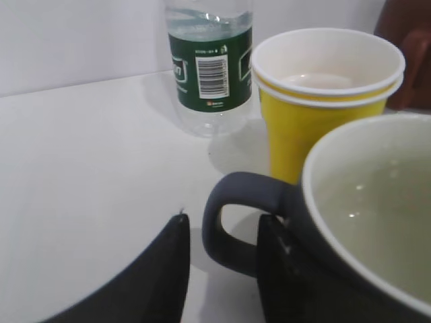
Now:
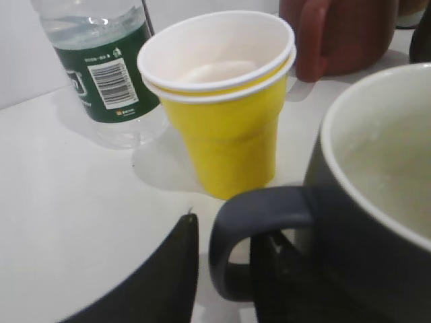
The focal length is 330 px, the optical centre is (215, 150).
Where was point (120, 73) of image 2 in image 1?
[221, 68]
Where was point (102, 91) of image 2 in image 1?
[201, 81]
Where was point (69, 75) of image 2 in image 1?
[175, 61]
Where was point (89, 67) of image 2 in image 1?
[196, 58]
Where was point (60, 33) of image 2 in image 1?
[179, 24]
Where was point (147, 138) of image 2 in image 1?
[225, 132]
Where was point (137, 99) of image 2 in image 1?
[228, 94]
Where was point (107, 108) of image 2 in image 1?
[200, 97]
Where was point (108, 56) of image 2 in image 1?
[215, 51]
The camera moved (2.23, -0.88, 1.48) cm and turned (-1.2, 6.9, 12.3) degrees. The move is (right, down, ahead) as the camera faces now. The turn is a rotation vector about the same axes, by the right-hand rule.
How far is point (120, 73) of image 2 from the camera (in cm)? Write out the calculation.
Match in image 1: (221, 68)
Lens distortion: small
Without the rotation = (221, 68) rotated by (1.2, -6.9, -12.3) degrees = (163, 65)
Shift in x = 163 - 120 = 43 px
Pixels from centre = 163 - 215 = -52 px
Depth = (focal length * move right - pixels from centre * move ahead) / shift = (330 * 2.23 - (-52) * 1.48) / 43 = (735.9 - (-76.96)) / 43 = 812.86 / 43 = 18.9 cm
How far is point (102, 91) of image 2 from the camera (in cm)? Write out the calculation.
Match in image 1: (201, 81)
Lens distortion: small
Without the rotation = (201, 81) rotated by (1.2, -6.9, -12.3) degrees = (145, 82)
Shift in x = 145 - 102 = 43 px
Pixels from centre = 145 - 215 = -70 px
Depth = (focal length * move right - pixels from centre * move ahead) / shift = (330 * 2.23 - (-70) * 1.48) / 43 = (735.9 - (-103.6)) / 43 = 839.5 / 43 = 19.5 cm
